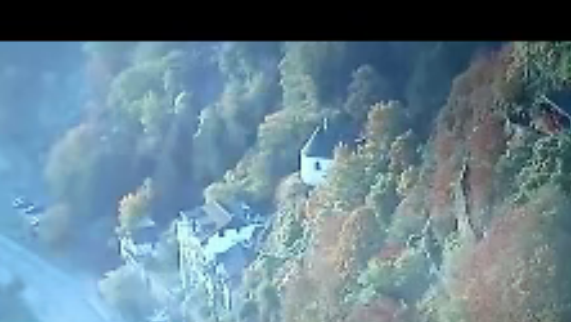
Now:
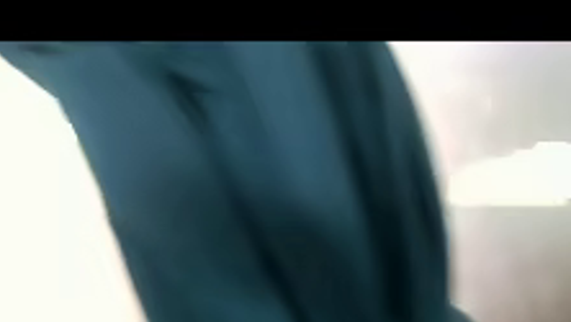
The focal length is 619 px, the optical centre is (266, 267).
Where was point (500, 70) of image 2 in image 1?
out of view
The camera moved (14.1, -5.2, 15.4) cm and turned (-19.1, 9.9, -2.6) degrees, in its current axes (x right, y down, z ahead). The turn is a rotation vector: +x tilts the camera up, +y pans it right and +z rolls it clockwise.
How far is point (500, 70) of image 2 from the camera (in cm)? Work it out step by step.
Match in image 1: out of view, so can't triangulate
Depth by eye ≈ 23.5 cm
